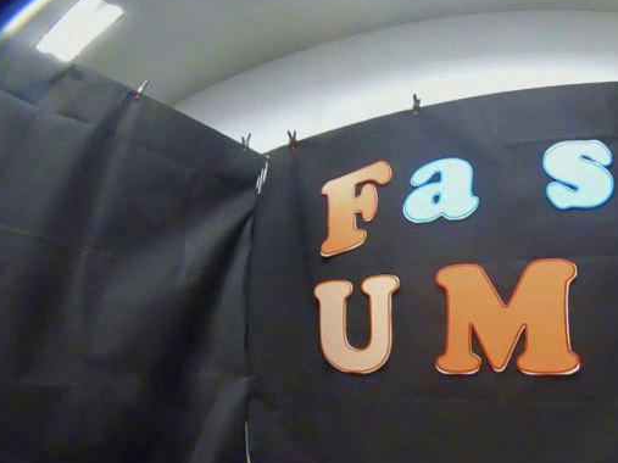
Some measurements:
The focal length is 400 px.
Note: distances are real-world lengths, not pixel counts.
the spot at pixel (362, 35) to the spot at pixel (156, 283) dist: 2.508 m
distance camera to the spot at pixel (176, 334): 1.200 m
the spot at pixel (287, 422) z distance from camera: 1.175 m
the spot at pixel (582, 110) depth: 0.979 m
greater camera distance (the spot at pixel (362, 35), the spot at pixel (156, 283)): the spot at pixel (362, 35)
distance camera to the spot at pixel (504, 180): 1.039 m
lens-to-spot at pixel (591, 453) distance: 0.577 m
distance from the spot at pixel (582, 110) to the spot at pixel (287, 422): 1.473 m
